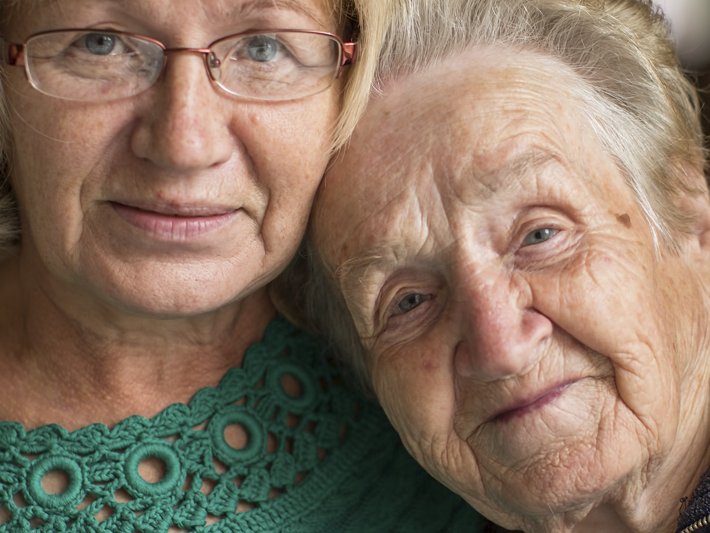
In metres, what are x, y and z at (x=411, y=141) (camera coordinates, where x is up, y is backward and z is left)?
(0.11, -1.14, -0.05)

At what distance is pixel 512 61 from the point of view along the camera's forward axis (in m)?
1.18

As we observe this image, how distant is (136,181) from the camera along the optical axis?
42.9 inches

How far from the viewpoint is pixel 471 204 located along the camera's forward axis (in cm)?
111

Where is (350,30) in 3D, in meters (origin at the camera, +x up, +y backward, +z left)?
(0.21, -1.16, 0.00)

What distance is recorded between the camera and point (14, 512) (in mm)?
1150

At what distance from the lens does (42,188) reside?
3.70 feet

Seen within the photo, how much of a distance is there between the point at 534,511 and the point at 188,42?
500 millimetres

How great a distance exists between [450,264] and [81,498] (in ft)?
1.26

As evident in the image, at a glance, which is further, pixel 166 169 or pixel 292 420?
pixel 292 420

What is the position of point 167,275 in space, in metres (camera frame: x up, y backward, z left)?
(-0.01, -1.11, 0.16)

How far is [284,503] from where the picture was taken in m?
1.21

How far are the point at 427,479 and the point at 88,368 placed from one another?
0.37 metres

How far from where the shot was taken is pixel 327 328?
1.31 m

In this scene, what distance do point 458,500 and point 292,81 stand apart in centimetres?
49

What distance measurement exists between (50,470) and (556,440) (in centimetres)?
44

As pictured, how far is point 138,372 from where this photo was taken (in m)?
1.23

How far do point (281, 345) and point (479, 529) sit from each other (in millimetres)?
287

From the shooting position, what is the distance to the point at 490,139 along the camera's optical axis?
111 centimetres
